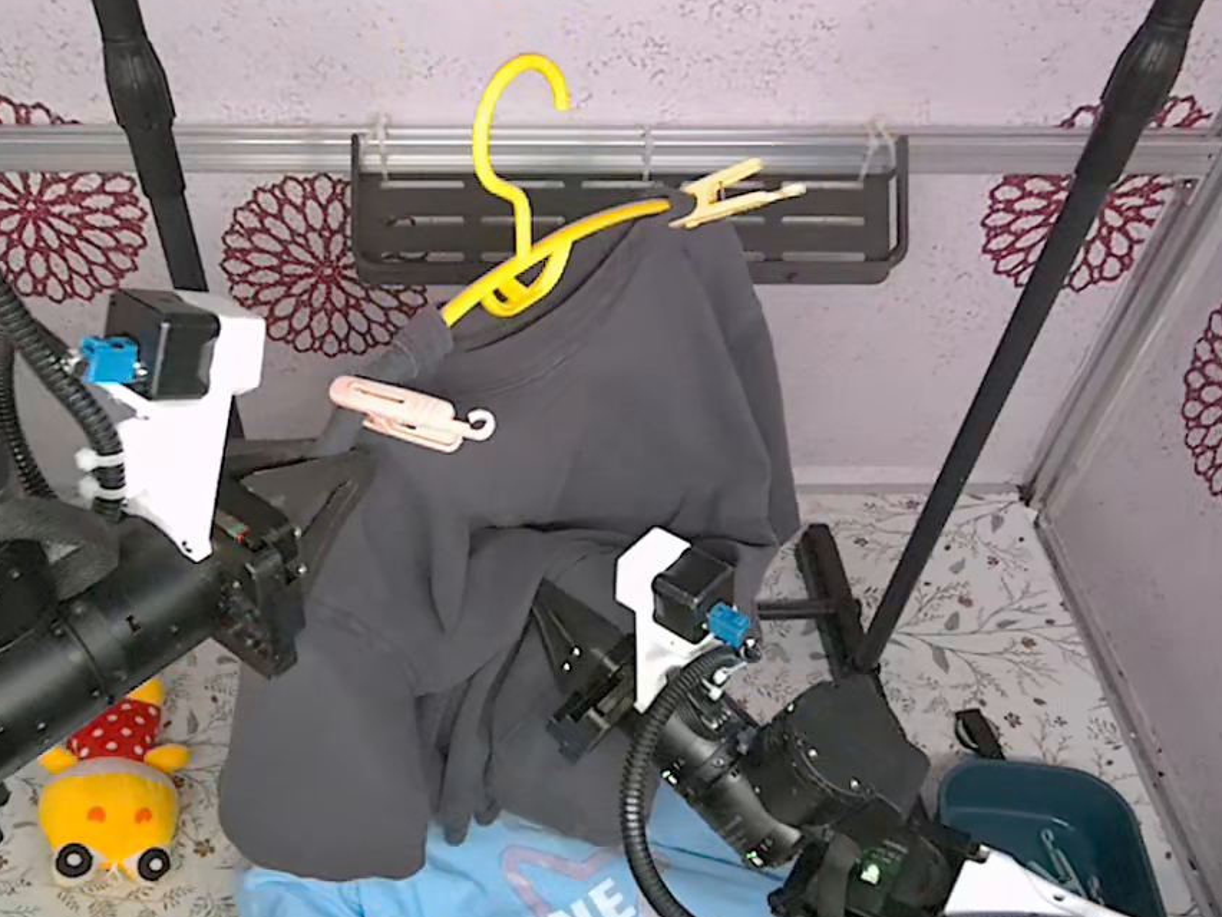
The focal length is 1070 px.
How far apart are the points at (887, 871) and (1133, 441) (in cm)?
82.6
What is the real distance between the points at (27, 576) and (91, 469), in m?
0.04
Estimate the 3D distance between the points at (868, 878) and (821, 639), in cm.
60.8
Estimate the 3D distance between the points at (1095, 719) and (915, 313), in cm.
44.5
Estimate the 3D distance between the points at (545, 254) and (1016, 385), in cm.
43.3
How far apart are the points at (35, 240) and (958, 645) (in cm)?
100.9
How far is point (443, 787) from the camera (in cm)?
70.0
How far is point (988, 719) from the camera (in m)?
1.04
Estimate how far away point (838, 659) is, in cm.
106.0
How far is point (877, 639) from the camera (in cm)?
101.3
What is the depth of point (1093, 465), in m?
1.21
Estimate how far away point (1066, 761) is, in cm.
101.8
